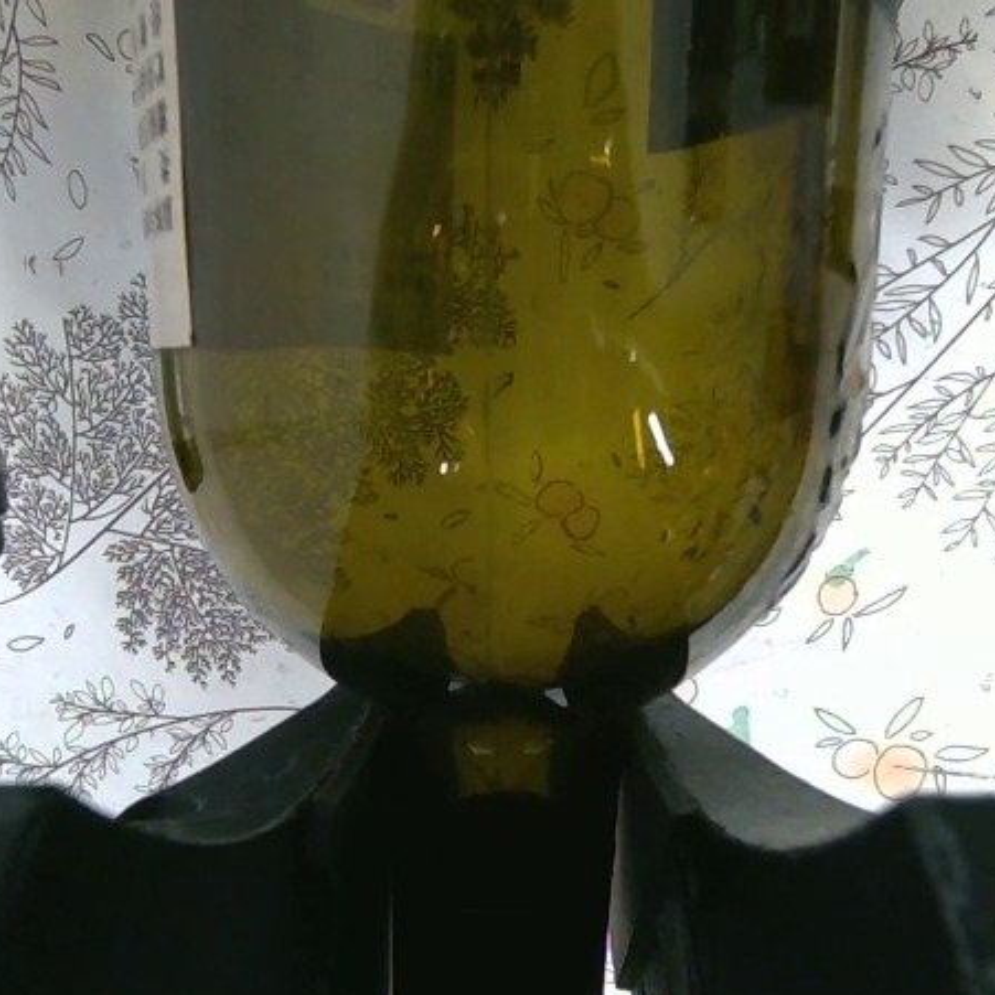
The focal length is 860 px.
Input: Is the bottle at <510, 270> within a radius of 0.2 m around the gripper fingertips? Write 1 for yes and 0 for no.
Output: 1
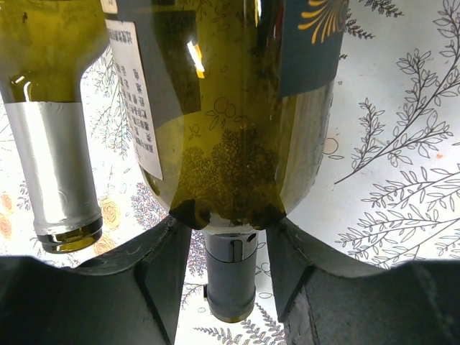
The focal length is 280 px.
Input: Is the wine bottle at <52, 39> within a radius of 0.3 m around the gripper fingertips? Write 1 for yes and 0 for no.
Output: 1
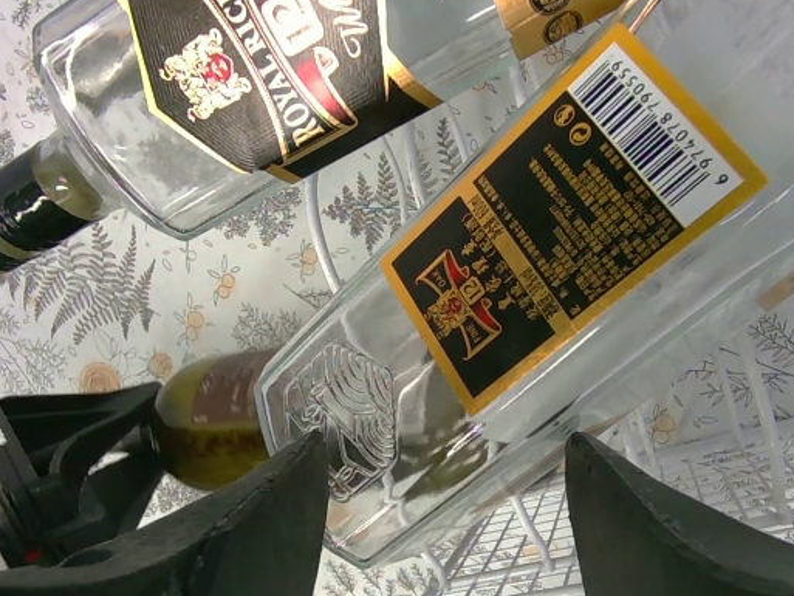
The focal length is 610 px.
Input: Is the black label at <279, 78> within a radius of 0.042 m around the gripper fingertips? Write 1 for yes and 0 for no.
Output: 0
